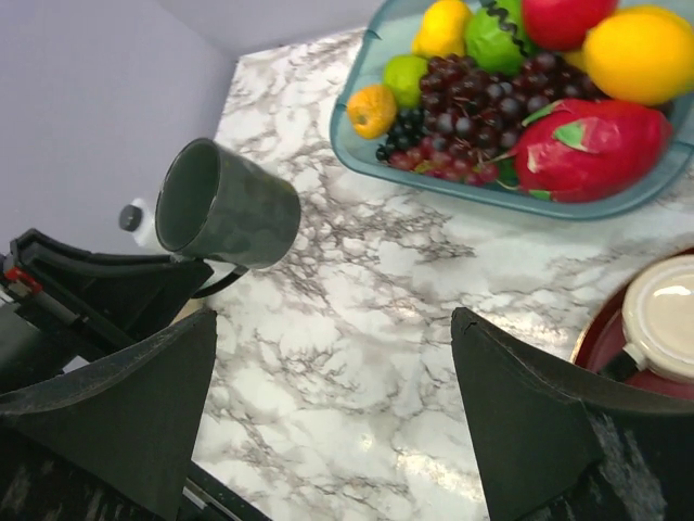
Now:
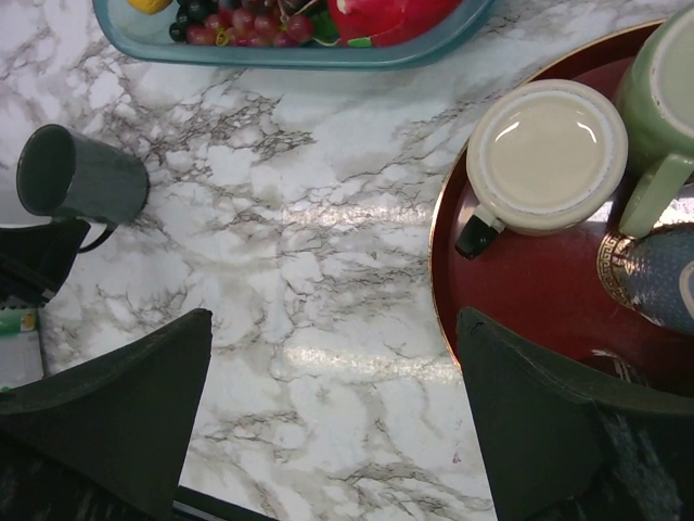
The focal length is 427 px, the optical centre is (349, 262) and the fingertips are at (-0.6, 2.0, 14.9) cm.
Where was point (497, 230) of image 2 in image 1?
[638, 368]
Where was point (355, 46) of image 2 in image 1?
[535, 197]
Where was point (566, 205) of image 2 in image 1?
out of view
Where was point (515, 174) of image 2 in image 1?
[670, 325]
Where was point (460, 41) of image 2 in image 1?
[628, 210]
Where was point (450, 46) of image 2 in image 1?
[619, 213]
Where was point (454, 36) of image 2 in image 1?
[626, 207]
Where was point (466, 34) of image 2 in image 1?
[637, 207]
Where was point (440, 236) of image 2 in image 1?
[581, 360]
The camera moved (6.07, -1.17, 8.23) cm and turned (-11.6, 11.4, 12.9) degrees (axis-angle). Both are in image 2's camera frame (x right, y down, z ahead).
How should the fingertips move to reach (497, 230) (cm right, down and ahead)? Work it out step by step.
Match in image 1: (638, 368)
Lens distortion: small, but the shift is too small to rely on once the turn is undone
Estimated depth ≈ 30.3 cm
Right of the camera = (x − centre x) × depth ÷ focal length = (497 − 349) × 30.3 ÷ 427 = 10.5 cm
Down from the camera = (y − centre y) × depth ÷ focal length = (230 − 262) × 30.3 ÷ 427 = -2.3 cm
Offset = (right, down, depth) − fingertips = (10.5, -2.3, 30.3) − (-0.6, 2.0, 14.9) = (11.1, -4.3, 15.4) cm
If I closed now, would that point be between the fingertips? no
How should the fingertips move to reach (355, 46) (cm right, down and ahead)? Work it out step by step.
Match in image 1: (535, 197)
Lens distortion: small
With the camera's turn undone = (535, 197) rotated by (11.6, -11.4, -12.9) degrees = (421, 80)
Parallax in x = 421 − 355 = 66 px
Pixels from centre = 421 − 349 = 72 px
Depth = (focal length × move right − pixels from centre × move ahead) ÷ parallax = (427 × 6.07 − 72 × 8.23) ÷ 66 = (2591.89 − 592.56) ÷ 66 = 1999.33 ÷ 66 = 30.3 cm
Right of the camera ≈ 0.4 cm
Down from the camera ≈ -15.5 cm
Offset = (right, down, depth) − fingertips = (0.4, -15.5, 30.3) − (-0.6, 2.0, 14.9) = (1.0, -17.5, 15.4) cm
If I closed now, would that point be between the fingertips? no
